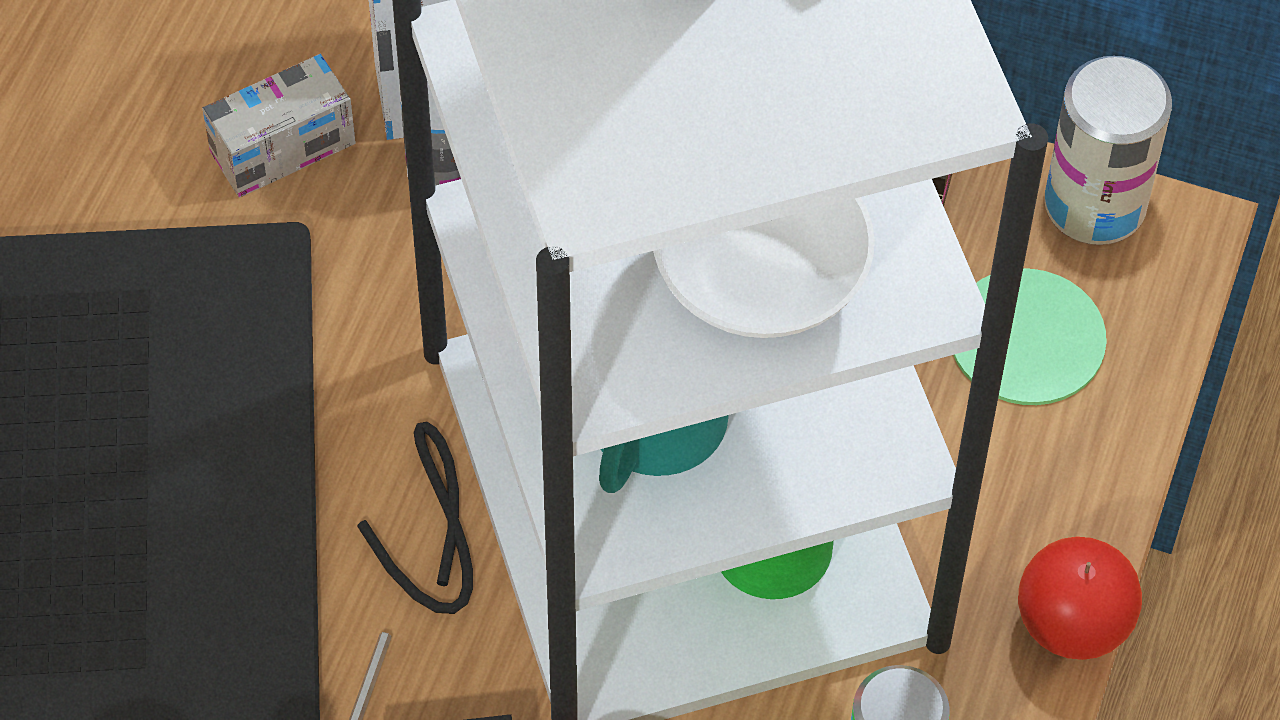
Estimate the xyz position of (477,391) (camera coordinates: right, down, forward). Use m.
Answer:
(-0.100, 0.019, 2.122)

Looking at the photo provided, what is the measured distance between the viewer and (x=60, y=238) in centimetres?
217.9

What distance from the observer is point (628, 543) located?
187.4 centimetres

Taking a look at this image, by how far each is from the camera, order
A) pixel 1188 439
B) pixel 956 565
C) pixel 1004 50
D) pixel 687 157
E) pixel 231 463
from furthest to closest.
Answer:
1. pixel 1188 439
2. pixel 1004 50
3. pixel 231 463
4. pixel 956 565
5. pixel 687 157

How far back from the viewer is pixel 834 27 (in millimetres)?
1628

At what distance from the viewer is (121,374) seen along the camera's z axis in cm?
212.8

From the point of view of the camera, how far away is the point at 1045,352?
2.151m

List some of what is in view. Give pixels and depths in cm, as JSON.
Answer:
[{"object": "can", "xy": [1107, 149], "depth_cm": 210.2}]

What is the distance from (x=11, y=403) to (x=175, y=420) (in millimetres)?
102

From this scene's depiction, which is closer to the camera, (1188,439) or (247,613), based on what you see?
(247,613)

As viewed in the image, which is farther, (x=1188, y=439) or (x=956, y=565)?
(x=1188, y=439)

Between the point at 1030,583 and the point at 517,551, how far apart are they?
307 mm

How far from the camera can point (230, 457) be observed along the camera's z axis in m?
2.099

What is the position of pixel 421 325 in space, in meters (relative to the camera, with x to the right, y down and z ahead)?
(-0.135, -0.021, 2.118)

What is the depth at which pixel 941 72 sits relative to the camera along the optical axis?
161.5cm

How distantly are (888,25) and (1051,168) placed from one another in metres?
0.564

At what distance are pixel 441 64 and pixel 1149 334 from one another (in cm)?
56.1

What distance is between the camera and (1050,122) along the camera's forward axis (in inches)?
98.70
